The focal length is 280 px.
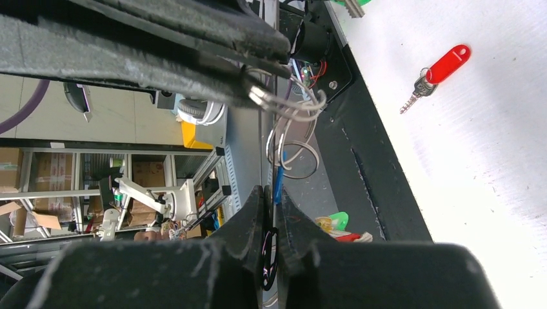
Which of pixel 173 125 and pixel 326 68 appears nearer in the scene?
pixel 326 68

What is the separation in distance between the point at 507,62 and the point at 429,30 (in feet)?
0.311

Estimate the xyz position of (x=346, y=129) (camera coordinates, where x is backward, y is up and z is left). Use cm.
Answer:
(-43.3, 4.2, -11.2)

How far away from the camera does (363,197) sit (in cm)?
40.1

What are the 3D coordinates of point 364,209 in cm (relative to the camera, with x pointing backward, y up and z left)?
(-39.9, -7.6, -13.0)

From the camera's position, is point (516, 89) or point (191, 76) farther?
point (516, 89)

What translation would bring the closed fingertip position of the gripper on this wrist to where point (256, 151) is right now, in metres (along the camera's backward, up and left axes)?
(-0.517, 0.031, 0.040)

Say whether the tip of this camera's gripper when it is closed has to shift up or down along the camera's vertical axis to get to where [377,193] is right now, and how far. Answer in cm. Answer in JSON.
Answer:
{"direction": "down", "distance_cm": 3.3}

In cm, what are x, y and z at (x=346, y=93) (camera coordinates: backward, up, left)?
(-43.4, 10.0, -11.3)

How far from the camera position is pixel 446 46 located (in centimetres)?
31.1

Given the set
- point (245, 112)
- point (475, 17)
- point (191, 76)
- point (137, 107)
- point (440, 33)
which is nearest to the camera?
point (191, 76)

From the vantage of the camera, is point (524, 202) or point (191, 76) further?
point (524, 202)

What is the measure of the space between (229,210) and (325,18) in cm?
54.3

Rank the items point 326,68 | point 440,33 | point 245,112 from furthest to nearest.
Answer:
point 245,112
point 326,68
point 440,33

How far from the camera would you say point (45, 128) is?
213.2cm

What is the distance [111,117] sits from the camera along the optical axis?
240.1cm

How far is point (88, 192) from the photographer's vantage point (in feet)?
7.609

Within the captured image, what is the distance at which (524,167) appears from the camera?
0.252 m

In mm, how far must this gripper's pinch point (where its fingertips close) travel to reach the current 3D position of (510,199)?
251

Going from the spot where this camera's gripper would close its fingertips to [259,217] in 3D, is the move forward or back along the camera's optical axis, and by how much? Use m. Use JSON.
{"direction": "back", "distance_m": 0.053}

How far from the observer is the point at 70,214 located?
236.7cm

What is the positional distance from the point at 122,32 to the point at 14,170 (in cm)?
272.9

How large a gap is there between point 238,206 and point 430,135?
1.738 ft

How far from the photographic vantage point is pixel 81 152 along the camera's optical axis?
7.593ft

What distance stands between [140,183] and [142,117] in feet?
2.027

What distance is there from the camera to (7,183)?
79.38 inches

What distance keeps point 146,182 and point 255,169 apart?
2.306 meters
